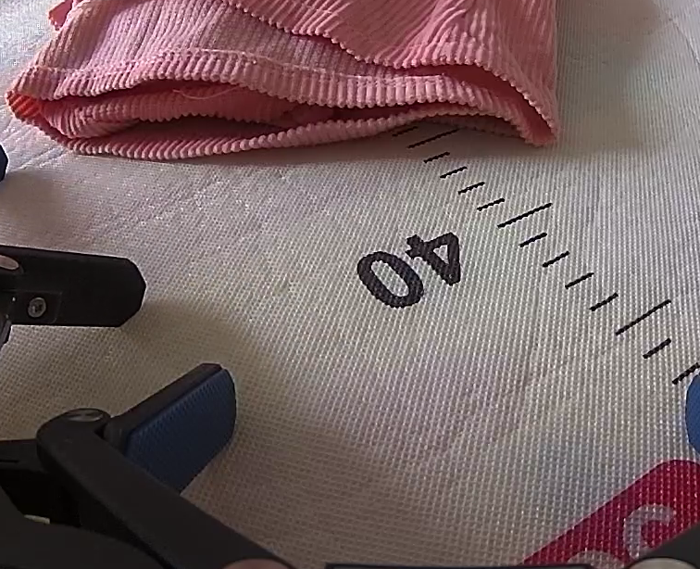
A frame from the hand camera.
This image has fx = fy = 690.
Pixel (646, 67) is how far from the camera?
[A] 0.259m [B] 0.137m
[A]

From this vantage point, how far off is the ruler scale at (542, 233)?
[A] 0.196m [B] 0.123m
[A]

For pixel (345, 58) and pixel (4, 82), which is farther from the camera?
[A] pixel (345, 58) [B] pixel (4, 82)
[B]

